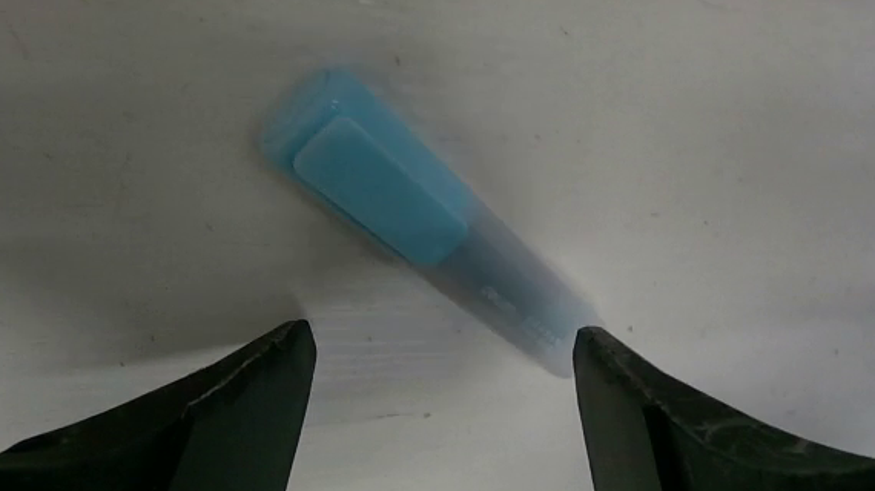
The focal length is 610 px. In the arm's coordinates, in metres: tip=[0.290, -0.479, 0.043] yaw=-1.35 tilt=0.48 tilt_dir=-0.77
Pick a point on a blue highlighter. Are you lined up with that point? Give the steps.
Blue highlighter: at (427, 218)
Spot straight below the gripper: (417, 291)
Error right in the picture ≈ -0.003 m
Error up in the picture ≈ 0.033 m
Picture right, in the arm's axes = (cos(yaw), sin(yaw)) = (cos(-1.35), sin(-1.35)) = (0.219, -0.976)
Picture up, in the arm's axes = (-sin(yaw), cos(yaw)) = (0.976, 0.219)
Move = error right × picture right + error up × picture up = -0.003 × (0.219, -0.976) + 0.033 × (0.976, 0.219) = (0.032, 0.010) m
Goal = tip + move = (0.290, -0.479) + (0.032, 0.010) = (0.322, -0.469) m
Length of the move = √(0.032² + 0.010²) = 0.034 m
Lined up (within 0.02 m)? 0.034 ≥ 0.02, so no
